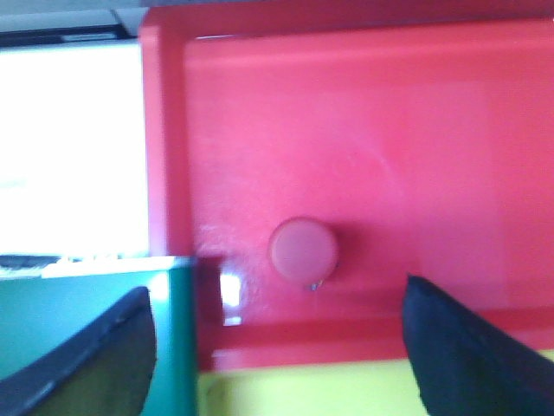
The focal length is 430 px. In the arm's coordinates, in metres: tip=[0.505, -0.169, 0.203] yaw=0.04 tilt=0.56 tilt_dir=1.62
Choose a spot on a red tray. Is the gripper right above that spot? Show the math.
Red tray: pixel (404, 136)
Going straight down, the gripper lands at: (284, 297)
Error right in the image ≈ 0.091 m
Error up in the image ≈ 0.113 m
Image right, in the arm's axes = (cos(yaw), sin(yaw)) = (cos(0.04), sin(0.04)) = (0.999, 0.040)
Image up, in the arm's axes = (-sin(yaw), cos(yaw)) = (-0.040, 0.999)
Move = error right × image right + error up × image up = 0.091 × (0.999, 0.040) + 0.113 × (-0.040, 0.999) = (0.086, 0.117) m
Target = tip + move = (0.505, -0.169) + (0.086, 0.117) = (0.591, -0.052) m
Distance to move = √(0.086² + 0.117²) = 0.145 m
Lined up (within 0.02 m)? 0.145 ≥ 0.02, so no
